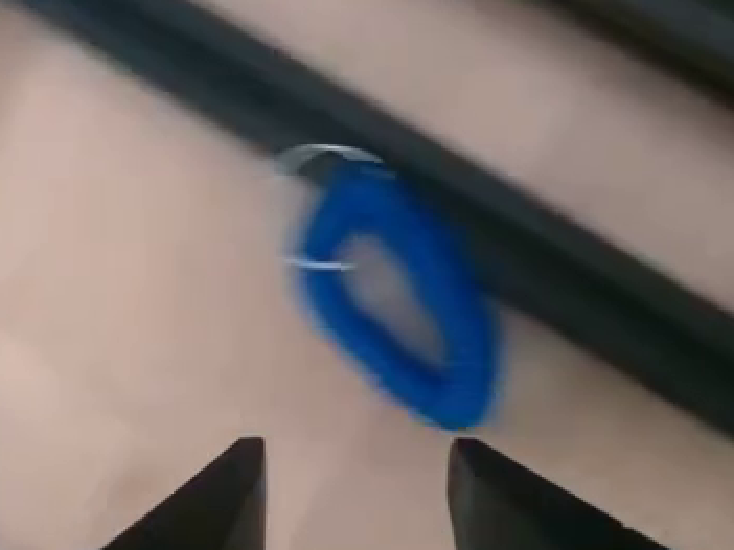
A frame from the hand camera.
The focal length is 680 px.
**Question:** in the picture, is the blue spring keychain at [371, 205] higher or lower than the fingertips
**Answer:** Higher.

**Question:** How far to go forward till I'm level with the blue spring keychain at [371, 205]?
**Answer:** Approximately 3 cm.

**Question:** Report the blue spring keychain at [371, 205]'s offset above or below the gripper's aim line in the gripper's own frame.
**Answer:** Up 4 cm.

